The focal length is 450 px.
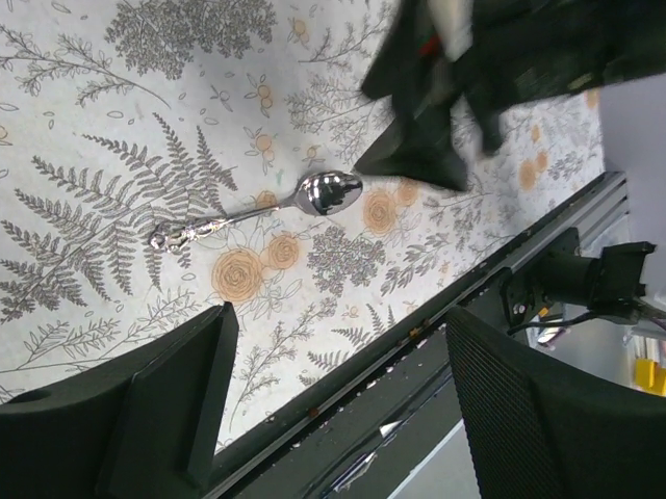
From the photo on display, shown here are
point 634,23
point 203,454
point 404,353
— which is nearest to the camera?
point 203,454

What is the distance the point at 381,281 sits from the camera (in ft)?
1.35

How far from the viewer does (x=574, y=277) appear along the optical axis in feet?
1.77

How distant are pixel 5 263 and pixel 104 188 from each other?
64mm

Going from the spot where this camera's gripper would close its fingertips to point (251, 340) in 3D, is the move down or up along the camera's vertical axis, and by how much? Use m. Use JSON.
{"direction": "down", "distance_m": 0.047}

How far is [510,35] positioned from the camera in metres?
0.20

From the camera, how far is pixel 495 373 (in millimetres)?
98

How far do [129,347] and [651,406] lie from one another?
28.2 centimetres

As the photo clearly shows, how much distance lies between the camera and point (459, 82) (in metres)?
0.20

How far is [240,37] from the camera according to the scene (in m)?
0.31

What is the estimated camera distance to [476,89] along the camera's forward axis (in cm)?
20.8

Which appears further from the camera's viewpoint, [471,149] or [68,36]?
[471,149]

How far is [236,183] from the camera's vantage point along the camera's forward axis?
1.044ft

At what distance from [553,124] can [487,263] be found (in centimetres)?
22.8

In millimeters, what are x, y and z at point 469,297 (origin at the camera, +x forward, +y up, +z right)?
(500, -55, 154)

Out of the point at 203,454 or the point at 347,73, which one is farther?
the point at 347,73

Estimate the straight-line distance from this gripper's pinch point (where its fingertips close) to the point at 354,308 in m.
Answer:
0.25

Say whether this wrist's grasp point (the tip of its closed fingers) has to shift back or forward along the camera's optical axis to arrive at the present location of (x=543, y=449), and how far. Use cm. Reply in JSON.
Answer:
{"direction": "back", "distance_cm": 7.5}

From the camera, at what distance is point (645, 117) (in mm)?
699

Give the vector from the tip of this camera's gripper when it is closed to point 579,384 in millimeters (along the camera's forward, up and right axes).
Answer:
(-70, -4, 43)

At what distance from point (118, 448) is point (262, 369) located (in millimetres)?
275

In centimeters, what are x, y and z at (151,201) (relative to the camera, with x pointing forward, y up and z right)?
(28.3, 3.0, -11.4)

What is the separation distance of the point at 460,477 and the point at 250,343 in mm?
336

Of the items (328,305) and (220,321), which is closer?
(220,321)

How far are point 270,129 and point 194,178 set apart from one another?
70 mm

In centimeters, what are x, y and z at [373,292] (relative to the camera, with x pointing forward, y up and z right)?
(40.6, -3.9, 3.7)

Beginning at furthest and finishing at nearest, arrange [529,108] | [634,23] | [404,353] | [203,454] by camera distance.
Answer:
[529,108] > [404,353] > [634,23] > [203,454]
